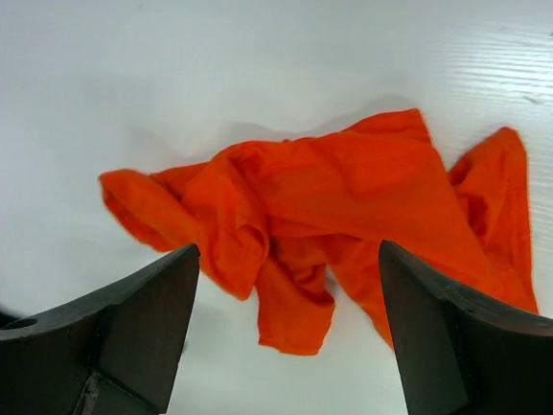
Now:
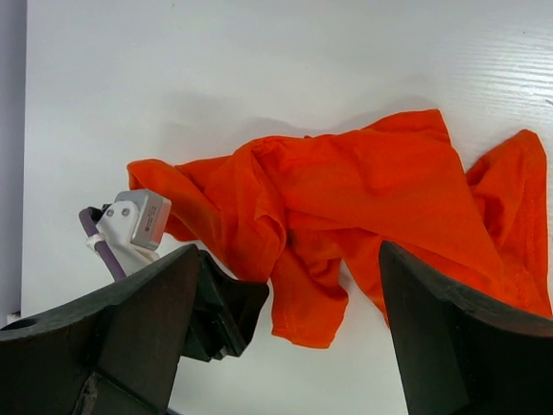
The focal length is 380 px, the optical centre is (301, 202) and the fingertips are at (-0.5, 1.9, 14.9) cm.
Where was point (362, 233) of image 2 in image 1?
[347, 238]
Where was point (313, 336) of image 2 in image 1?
[301, 344]
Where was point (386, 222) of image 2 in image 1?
[371, 226]
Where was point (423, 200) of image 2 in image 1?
[407, 202]
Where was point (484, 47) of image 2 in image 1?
[461, 44]
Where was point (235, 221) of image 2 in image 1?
[215, 231]
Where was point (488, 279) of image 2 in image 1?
[475, 278]
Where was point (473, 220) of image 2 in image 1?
[458, 220]
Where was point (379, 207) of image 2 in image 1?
[362, 211]
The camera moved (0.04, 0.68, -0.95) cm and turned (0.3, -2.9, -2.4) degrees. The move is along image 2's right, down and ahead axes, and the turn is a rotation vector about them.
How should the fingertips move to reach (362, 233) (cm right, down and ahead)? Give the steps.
In image 1: (347, 238)
Lens distortion: small
With the camera's turn undone = (347, 238) rotated by (-0.3, 2.9, 2.4) degrees = (365, 243)
Shift in y = 243 - 233 = 10 px
Pixels from centre = 243 - 202 = 41 px
Depth = (focal length * move down - pixels from centre * move ahead) / shift = (380 * 0.68 - 41 * (-0.95)) / 10 = (258.4 - (-38.95)) / 10 = 297.35 / 10 = 29.7 cm
Right of the camera = (x - centre x) * depth / focal length = (362 - 301) * 29.7 / 380 = 4.8 cm
Down from the camera = (y - centre y) * depth / focal length = (233 - 202) * 29.7 / 380 = 2.4 cm
Offset = (right, down, depth) - fingertips = (4.8, 2.4, 29.7) - (-0.5, 1.9, 14.9) = (5.3, 0.5, 14.8) cm
Would the fingertips close on that exact spot? no
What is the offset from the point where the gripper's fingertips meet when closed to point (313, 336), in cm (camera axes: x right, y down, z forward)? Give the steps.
In image 1: (301, 344)
Lens distortion: small
With the camera's turn undone = (301, 344) rotated by (-0.3, 2.9, 2.4) degrees = (314, 347)
Shift in y = 347 - 336 = 11 px
Pixels from centre = 347 - 202 = 145 px
Depth = (focal length * move down - pixels from centre * move ahead) / shift = (380 * 0.68 - 145 * (-0.95)) / 11 = (258.4 - (-137.75)) / 11 = 396.15 / 11 = 36.0 cm
Right of the camera = (x - centre x) * depth / focal length = (313 - 301) * 36.0 / 380 = 1.1 cm
Down from the camera = (y - centre y) * depth / focal length = (336 - 202) * 36.0 / 380 = 12.7 cm
Offset = (right, down, depth) - fingertips = (1.1, 12.7, 36.0) - (-0.5, 1.9, 14.9) = (1.6, 10.8, 21.1) cm
Would the fingertips close on that exact spot? no
